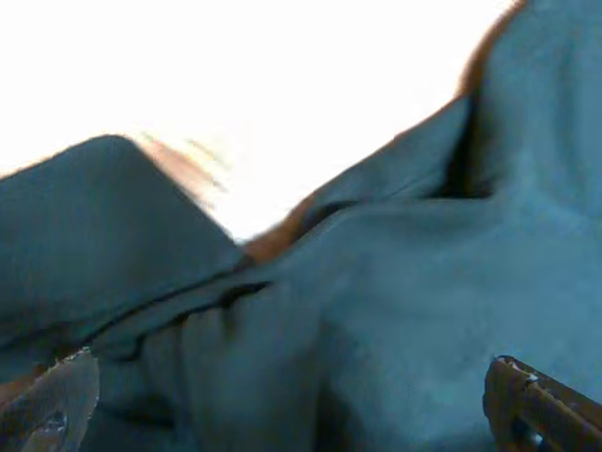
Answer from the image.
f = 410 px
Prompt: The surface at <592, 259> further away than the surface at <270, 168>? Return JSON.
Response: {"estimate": true}

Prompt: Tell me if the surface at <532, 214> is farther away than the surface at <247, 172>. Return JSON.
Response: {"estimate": true}

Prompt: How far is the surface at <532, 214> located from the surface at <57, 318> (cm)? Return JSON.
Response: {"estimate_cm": 21.2}

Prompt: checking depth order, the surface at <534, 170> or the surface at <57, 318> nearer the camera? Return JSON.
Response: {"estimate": "surface at <57, 318>"}

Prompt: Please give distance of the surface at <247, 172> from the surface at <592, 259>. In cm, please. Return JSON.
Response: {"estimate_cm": 17.5}

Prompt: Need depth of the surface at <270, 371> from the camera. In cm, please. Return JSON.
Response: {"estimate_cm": 16.4}

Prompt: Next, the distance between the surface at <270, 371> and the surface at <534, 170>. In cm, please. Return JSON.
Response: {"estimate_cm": 15.7}

